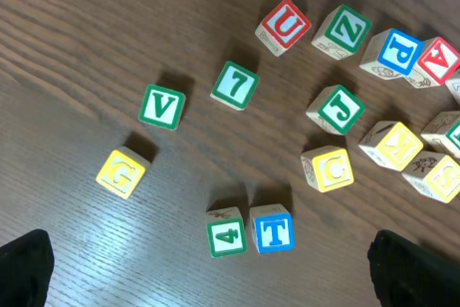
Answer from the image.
How far should you strafe to line up with the B-sided cube located at (x=336, y=110)? A rough figure will do.
Answer:
10 cm to the right, roughly.
right shift needed to reach the yellow cube located at (x=124, y=167)?
Answer:
No.
Does the TCP fall short of the B-sided cube located at (x=336, y=110) after 39 cm along its heading?
Answer:
No.
Along the approach axis only, how far from the fingertips to the yellow cube located at (x=124, y=167)? A rough figure will do.
Answer:
The yellow cube located at (x=124, y=167) is 15 cm ahead.
